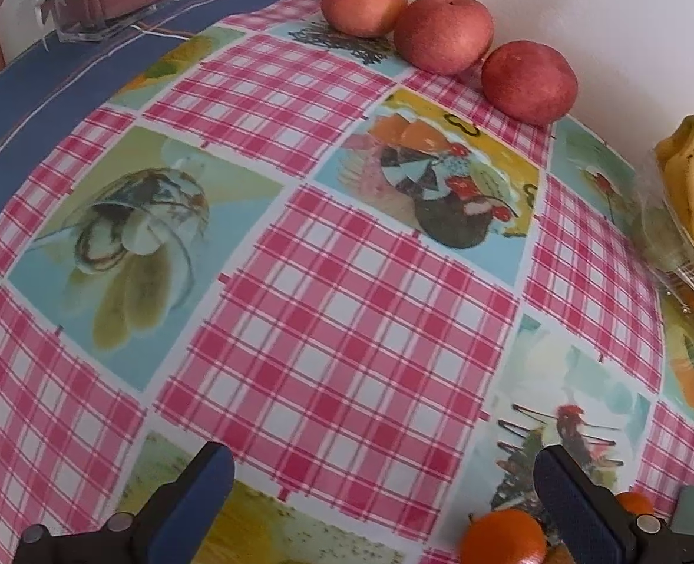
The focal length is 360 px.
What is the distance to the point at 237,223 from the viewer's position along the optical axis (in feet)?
0.52

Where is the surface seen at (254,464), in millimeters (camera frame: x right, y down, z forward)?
(-35, 65, 118)

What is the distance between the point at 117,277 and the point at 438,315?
145 mm

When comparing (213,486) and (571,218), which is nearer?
(213,486)

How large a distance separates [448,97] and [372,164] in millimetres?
111

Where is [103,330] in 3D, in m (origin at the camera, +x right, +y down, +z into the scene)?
(-0.104, 0.016, 0.128)

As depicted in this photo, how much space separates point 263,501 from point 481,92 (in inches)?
12.31

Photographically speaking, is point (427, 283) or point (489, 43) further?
point (489, 43)

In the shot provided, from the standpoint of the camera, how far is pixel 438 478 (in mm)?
126

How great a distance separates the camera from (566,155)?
245 millimetres

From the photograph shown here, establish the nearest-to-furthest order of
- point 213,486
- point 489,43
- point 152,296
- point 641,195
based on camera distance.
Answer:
point 213,486
point 152,296
point 641,195
point 489,43

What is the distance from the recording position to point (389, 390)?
139 millimetres

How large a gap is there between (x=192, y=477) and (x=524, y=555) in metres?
0.11

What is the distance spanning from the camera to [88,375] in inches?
4.68

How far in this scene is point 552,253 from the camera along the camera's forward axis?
7.23 inches

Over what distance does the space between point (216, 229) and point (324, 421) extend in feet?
0.31

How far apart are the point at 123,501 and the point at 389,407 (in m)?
0.12

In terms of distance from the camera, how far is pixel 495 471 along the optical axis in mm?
130

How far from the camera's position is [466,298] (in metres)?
0.16

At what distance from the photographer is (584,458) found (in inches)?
5.40

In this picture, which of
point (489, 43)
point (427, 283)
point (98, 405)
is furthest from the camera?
point (489, 43)

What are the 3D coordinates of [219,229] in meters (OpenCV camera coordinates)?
(-0.058, -0.025, 0.156)

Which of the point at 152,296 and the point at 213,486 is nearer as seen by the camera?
the point at 213,486
